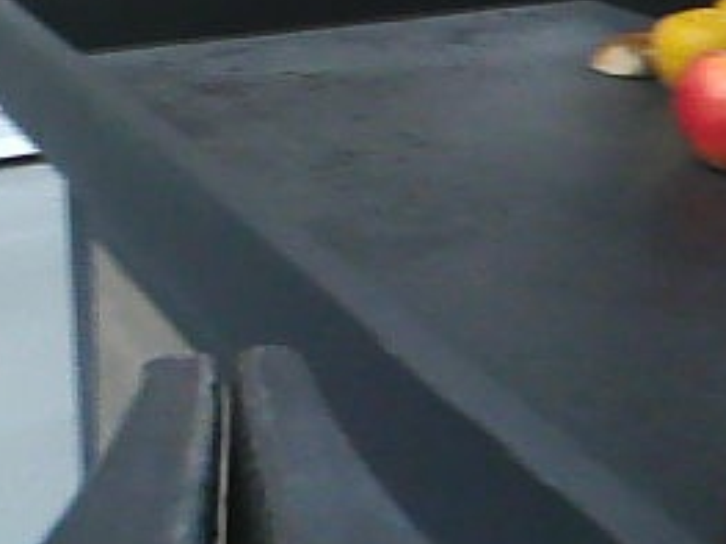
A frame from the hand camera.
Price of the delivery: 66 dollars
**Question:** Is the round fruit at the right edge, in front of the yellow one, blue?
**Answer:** No, the round fruit in front of the yellow one is red.

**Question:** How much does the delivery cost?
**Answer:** The delivery costs 66 dollars.

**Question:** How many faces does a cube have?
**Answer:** A cube has six faces.

**Question:** Which sits further from the lens, the point at (401, 178) or the point at (6, 443)?
**Answer:** The point at (6, 443) is further away.

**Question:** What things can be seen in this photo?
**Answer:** There is a dark tabletop, a red round fruit, a yellow fruit, a small brown and pale object, a pale surface at the left, and two gripper fingers.

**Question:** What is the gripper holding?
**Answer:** Nothing that can be seen.

**Question:** Would the point at (578, 418) be more than 1.1 metres from the camera in this shot?
**Answer:** No

